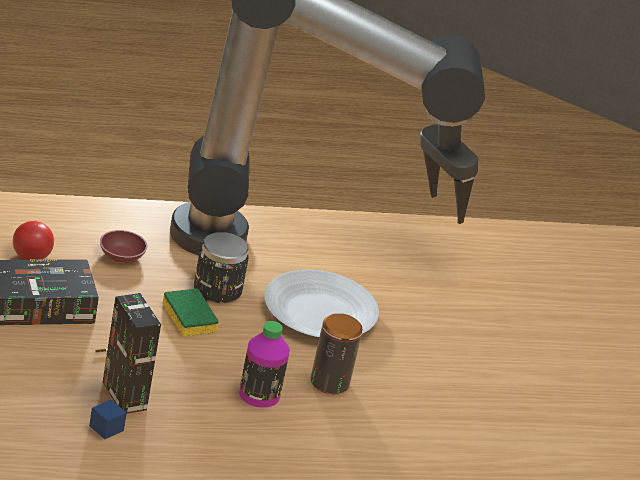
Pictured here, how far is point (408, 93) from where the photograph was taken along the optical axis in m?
6.158

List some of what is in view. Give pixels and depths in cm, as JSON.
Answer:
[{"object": "jar", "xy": [221, 267], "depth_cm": 345.4}, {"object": "bowl", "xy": [123, 245], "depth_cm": 358.4}]

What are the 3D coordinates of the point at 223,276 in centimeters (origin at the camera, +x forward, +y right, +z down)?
(346.4, -16.3, 6.2)

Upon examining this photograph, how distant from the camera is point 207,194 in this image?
354.8cm

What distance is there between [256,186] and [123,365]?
2.420 meters

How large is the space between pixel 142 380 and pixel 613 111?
3.317 metres

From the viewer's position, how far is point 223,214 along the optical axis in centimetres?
357.1

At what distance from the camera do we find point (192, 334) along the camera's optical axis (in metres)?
3.407

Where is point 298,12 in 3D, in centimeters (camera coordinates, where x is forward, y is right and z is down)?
(336.9, -3.5, -37.5)

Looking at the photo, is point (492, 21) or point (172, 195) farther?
point (492, 21)

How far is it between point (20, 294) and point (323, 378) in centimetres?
51.1

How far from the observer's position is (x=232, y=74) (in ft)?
11.296

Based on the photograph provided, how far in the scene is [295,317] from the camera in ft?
11.480

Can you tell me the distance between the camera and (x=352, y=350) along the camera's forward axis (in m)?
3.300

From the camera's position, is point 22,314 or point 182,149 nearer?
point 22,314

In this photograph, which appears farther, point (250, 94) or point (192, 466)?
point (250, 94)

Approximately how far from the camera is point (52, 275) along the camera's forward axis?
3.387m

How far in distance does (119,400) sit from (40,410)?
0.407 ft
